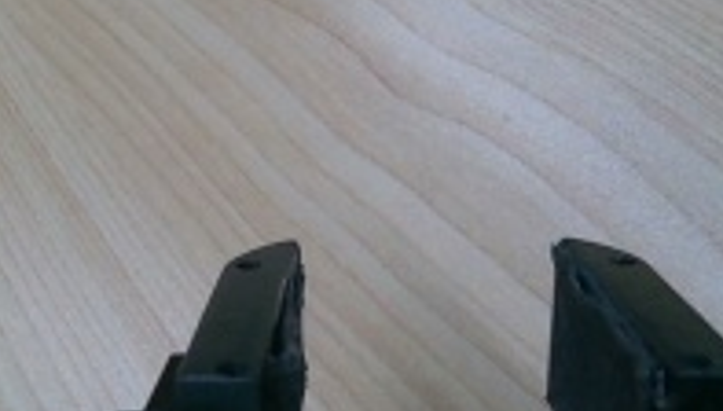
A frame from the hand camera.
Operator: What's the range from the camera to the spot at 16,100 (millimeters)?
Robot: That's 199 millimeters.
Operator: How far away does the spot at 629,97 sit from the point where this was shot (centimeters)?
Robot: Approximately 16.5 centimeters.
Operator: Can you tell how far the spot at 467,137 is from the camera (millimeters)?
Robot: Roughly 169 millimeters from the viewpoint.
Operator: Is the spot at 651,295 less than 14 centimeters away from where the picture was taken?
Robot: yes
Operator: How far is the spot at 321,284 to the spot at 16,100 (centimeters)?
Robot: Estimated: 9.6 centimeters.
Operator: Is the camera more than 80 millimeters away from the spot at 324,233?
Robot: yes
